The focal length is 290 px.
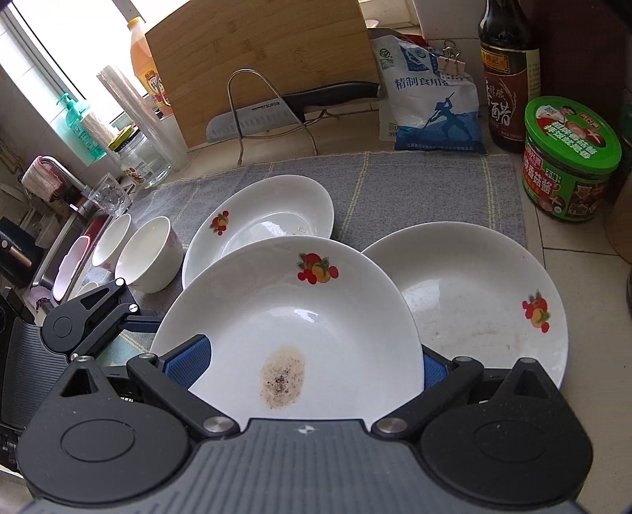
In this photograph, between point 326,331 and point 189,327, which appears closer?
point 326,331

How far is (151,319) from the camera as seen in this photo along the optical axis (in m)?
0.186

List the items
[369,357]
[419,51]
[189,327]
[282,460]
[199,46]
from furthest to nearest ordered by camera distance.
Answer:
1. [199,46]
2. [419,51]
3. [189,327]
4. [369,357]
5. [282,460]

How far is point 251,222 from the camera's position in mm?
349

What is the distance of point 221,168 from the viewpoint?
0.481 metres

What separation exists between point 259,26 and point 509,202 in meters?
0.375

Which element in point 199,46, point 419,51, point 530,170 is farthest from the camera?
point 199,46

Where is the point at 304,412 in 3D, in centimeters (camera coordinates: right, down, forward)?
(-0.1, 7.1, 13.6)

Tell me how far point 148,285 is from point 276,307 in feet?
0.779

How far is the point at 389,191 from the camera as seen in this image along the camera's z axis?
294mm

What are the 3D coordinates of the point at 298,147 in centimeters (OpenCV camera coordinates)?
(-1.3, -18.6, 41.3)

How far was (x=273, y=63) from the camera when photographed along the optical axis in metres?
0.325

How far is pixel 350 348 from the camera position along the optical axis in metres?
0.145

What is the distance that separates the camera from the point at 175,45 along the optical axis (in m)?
0.336

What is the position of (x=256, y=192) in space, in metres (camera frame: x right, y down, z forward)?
(-0.061, -0.096, 0.344)

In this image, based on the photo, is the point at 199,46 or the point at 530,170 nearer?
the point at 530,170

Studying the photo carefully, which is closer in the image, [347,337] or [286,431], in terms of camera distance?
[286,431]

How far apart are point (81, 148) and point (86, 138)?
0.073 m

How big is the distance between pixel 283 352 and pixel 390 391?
0.224 feet

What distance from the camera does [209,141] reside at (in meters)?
0.448

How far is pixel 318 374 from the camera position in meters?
0.145

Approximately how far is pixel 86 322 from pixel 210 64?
39.7 centimetres

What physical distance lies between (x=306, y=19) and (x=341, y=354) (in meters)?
0.382
